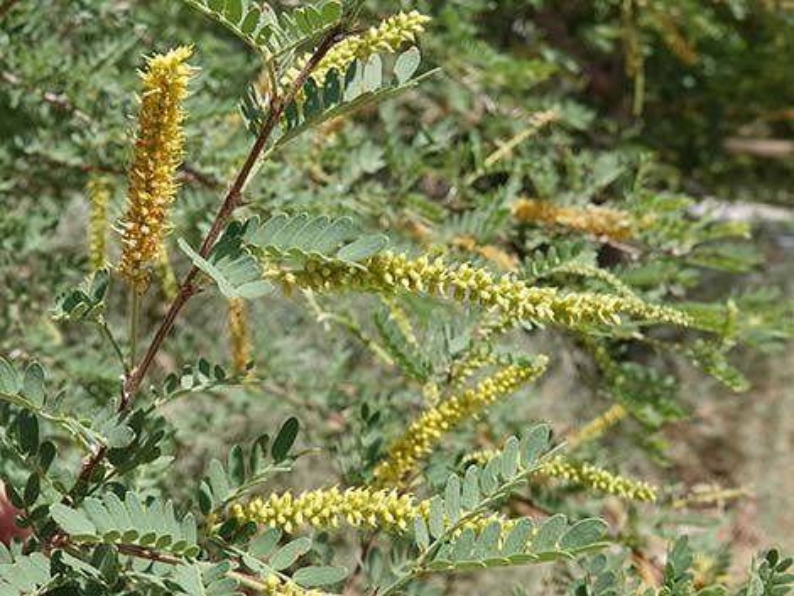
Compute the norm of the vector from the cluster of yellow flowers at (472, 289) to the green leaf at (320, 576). 4.9cm
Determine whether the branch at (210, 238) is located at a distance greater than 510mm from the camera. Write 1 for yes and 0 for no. 0
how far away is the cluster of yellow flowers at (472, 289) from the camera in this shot 26.4cm
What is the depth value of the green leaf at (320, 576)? 26.8cm
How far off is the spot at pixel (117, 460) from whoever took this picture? 28.1cm
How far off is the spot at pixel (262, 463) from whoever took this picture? 29.5cm
